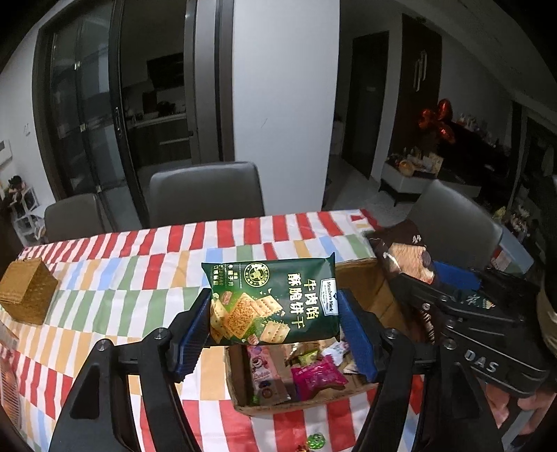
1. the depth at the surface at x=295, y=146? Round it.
Estimated at 121 cm.
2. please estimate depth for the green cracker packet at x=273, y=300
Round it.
The green cracker packet at x=273, y=300 sits about 11 cm away.
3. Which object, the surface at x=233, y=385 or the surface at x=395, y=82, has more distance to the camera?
The surface at x=395, y=82 sits farther back.
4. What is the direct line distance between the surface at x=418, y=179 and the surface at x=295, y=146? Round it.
Roughly 159 cm in a straight line.
